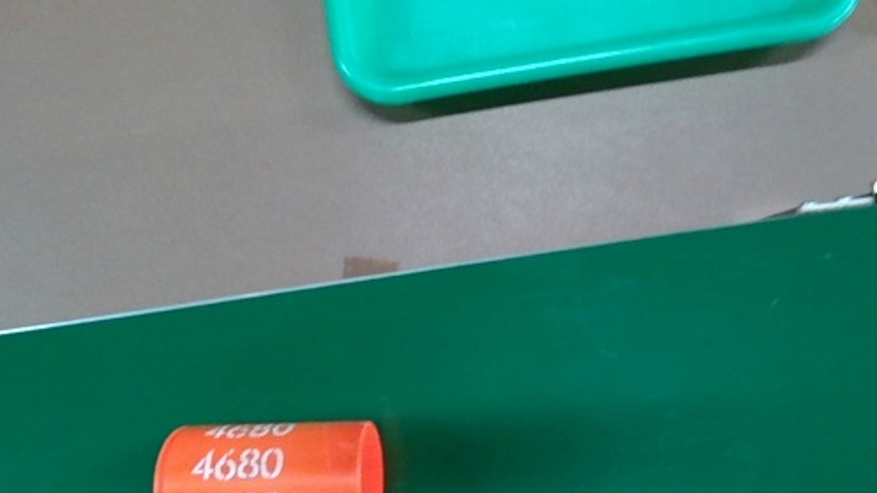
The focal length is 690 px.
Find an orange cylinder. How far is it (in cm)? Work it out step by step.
Position in the image: (232, 481)
Edge pixels: (154, 484), (383, 479)
Size in pixels = sqrt((383 - 154)^2 + (484 - 479)^2) = 229 px
Physical size: about 8.8 cm
Distance = focal length * physical size / size in pixels = 690 * 8.8 / 229 = 26.5 cm
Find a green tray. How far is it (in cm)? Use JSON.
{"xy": [447, 0], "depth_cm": 34.8}
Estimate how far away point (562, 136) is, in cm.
35.0
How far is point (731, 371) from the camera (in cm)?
28.2
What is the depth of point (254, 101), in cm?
35.7
